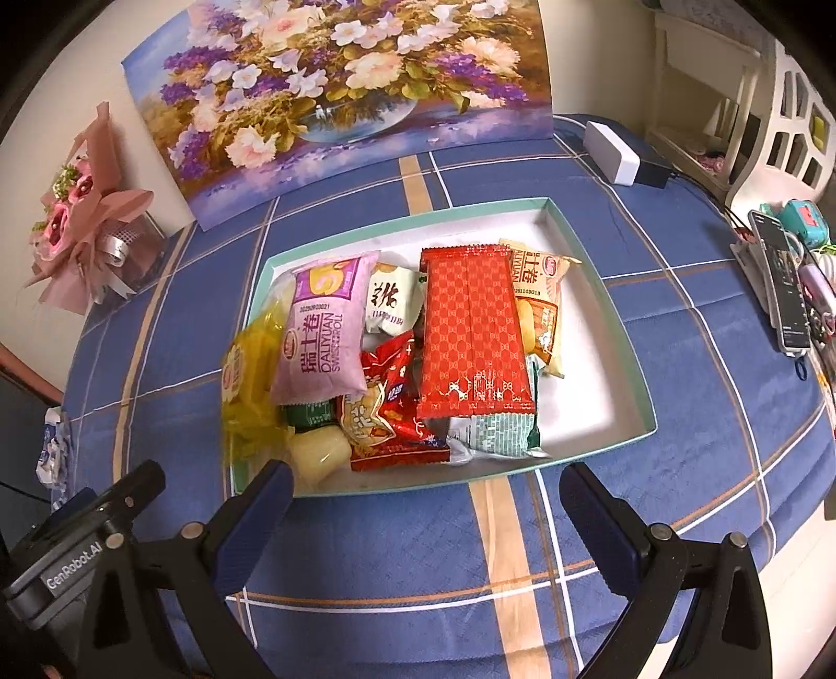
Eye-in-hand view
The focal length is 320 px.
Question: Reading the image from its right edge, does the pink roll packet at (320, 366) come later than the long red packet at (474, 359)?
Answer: yes

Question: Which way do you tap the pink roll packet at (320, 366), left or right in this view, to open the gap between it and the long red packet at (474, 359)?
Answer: left

